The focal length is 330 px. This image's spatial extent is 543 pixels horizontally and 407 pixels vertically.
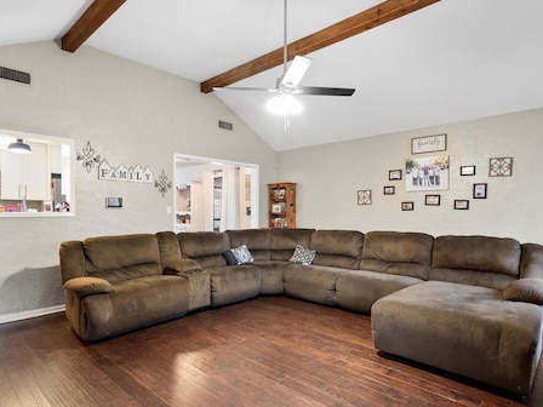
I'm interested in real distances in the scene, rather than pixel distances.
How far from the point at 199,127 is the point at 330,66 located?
99.0 inches

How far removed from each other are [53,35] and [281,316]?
442 cm

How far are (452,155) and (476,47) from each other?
5.46ft

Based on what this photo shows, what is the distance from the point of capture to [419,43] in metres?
3.96

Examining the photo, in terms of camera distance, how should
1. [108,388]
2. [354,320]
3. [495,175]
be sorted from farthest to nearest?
1. [495,175]
2. [354,320]
3. [108,388]

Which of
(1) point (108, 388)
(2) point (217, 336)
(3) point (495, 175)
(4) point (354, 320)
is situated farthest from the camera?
(3) point (495, 175)

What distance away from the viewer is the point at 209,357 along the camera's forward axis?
276 cm

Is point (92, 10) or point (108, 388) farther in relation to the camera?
point (92, 10)

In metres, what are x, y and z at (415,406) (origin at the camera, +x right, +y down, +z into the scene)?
(0.92, 1.31, 2.10)

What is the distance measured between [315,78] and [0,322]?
5107 mm

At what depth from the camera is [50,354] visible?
283 cm

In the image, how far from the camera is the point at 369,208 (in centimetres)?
596

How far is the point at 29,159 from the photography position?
5.52m

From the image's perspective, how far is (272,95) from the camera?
220 inches

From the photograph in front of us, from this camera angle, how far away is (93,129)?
4.59 m

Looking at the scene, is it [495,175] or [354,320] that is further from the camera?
[495,175]

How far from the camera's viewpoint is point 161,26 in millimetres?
4067

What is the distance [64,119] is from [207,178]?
5096 mm

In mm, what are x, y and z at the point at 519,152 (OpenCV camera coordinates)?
(3282, -670, 4517)

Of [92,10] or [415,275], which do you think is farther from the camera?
[415,275]

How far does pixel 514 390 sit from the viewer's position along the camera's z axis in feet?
7.23

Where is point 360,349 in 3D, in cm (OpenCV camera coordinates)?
(81, 134, 300)

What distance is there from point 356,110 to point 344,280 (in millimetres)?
2851
